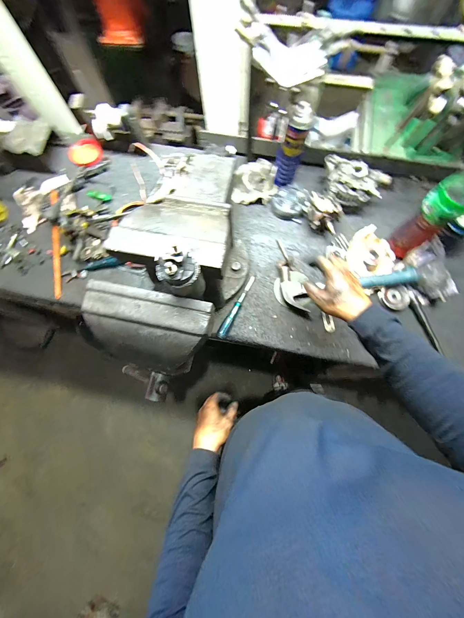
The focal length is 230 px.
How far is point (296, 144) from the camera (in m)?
0.571
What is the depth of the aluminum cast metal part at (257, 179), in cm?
71.7
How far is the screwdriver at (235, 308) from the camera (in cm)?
61.9
